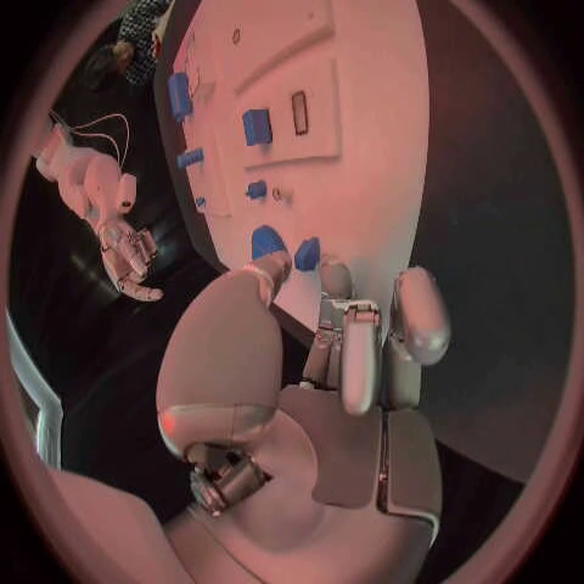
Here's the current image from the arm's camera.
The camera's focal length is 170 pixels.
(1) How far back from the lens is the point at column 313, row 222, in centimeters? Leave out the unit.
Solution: 13.9
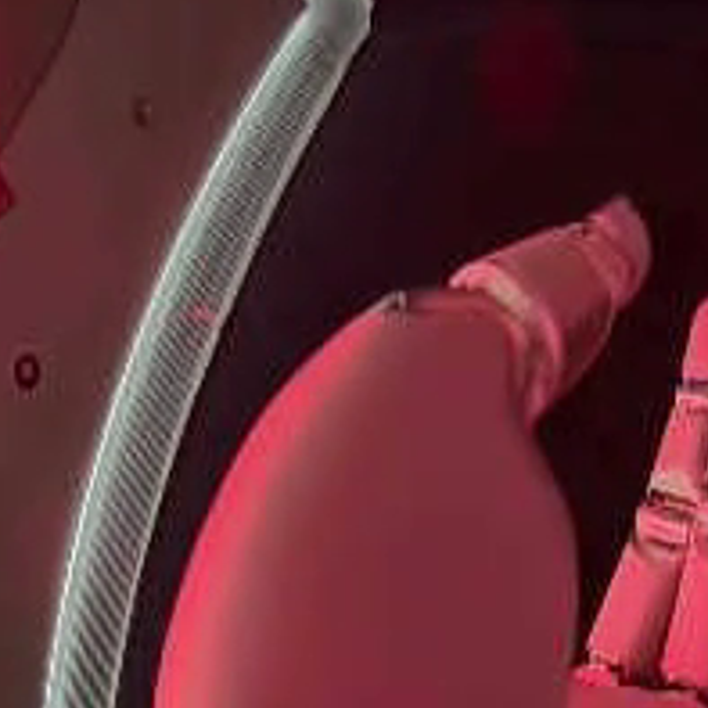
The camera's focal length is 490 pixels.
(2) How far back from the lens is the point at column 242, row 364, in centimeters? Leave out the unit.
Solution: 113.6
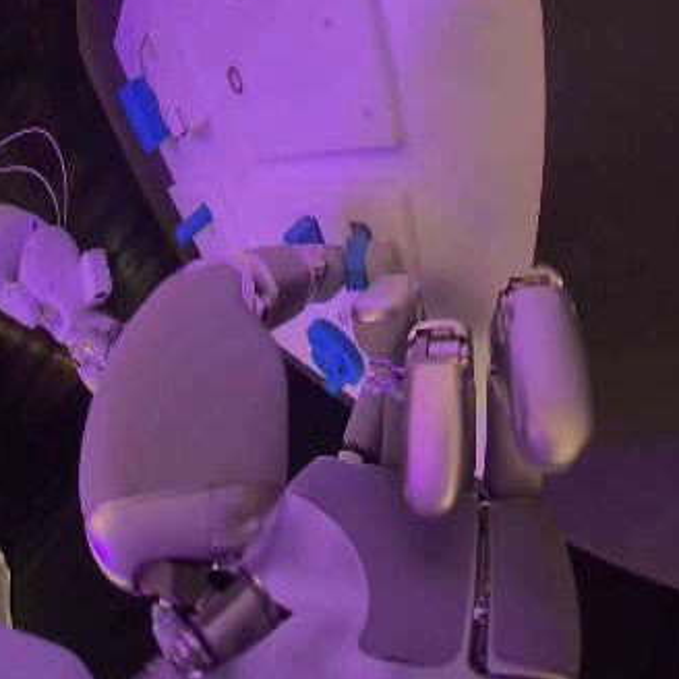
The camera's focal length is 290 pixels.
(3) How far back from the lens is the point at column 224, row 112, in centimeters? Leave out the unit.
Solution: 14.5
